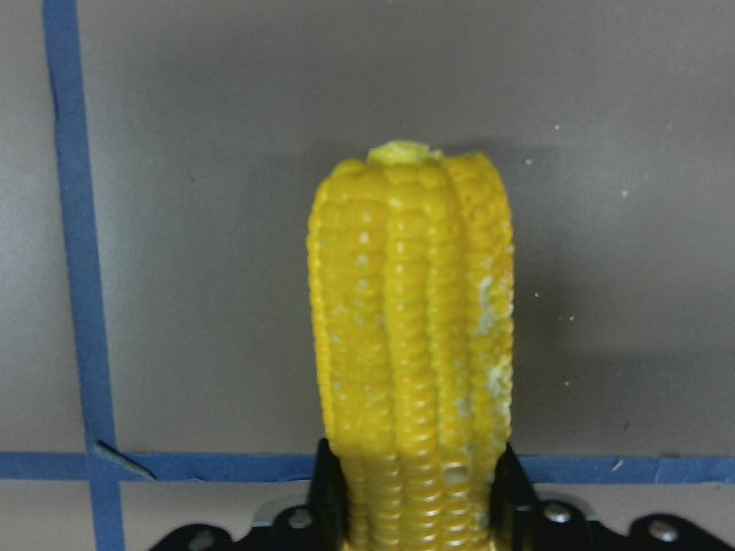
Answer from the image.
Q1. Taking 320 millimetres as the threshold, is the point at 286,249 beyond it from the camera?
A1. No.

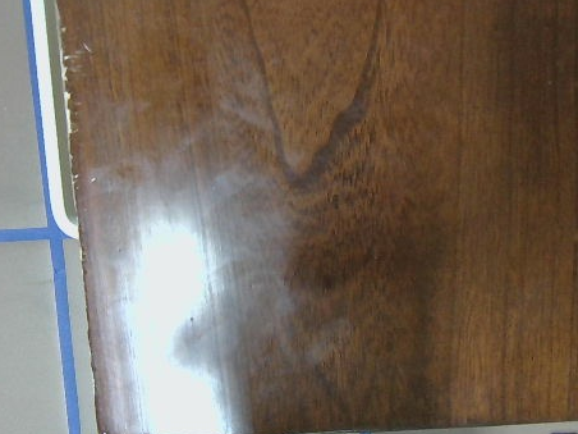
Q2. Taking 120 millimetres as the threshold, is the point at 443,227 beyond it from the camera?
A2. Yes.

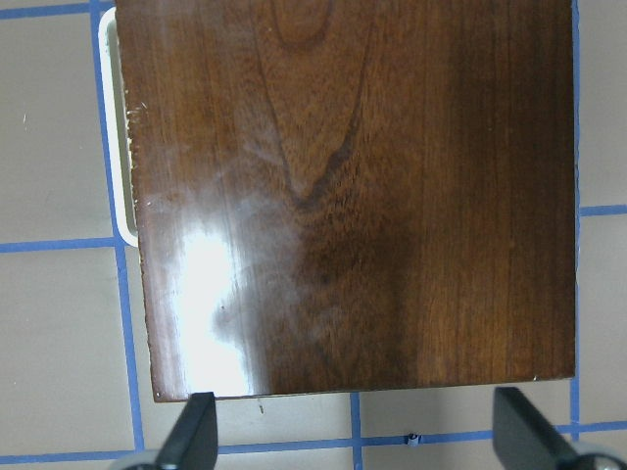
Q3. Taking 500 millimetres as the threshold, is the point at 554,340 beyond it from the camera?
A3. No.

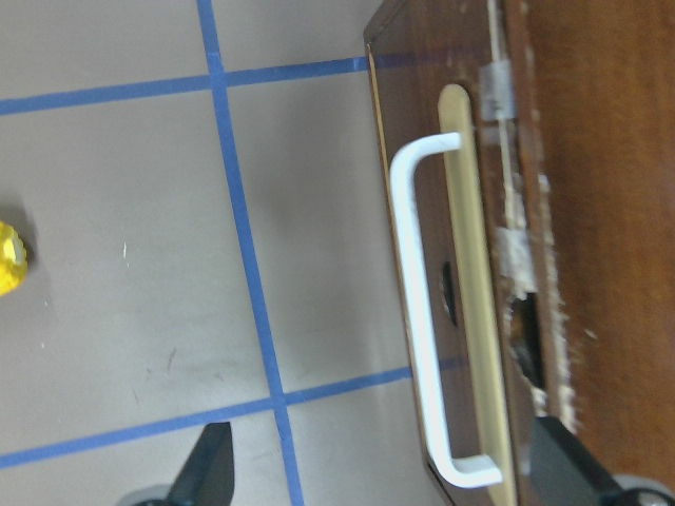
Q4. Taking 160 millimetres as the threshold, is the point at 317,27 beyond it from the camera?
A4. Yes.

